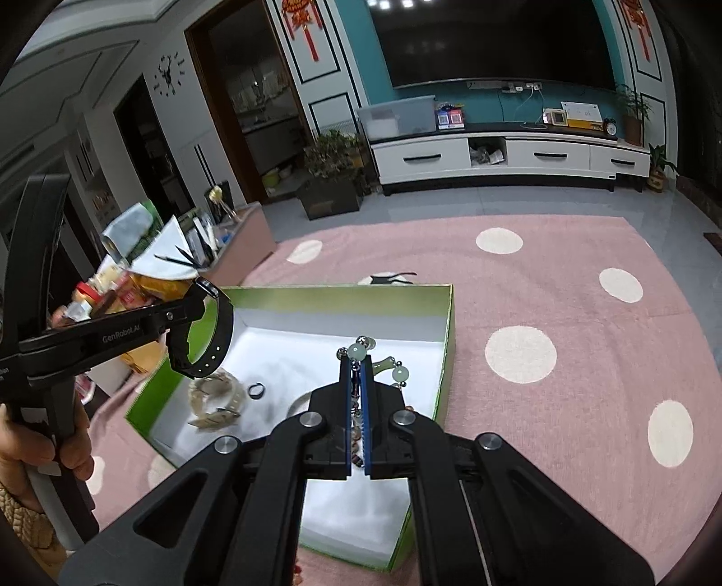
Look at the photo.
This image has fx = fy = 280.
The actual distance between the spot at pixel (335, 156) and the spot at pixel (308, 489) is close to one hundred ninety-three centimetres.
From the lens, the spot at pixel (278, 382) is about twenty-eight centimetres away.
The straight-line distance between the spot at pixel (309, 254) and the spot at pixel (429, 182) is one hundred forty-five centimetres.
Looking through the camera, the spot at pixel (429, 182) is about one hundred sixty-five centimetres away.
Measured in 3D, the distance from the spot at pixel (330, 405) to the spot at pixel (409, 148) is one hundred seventy-one centimetres.
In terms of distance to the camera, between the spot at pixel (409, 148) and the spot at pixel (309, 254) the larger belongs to the spot at pixel (409, 148).
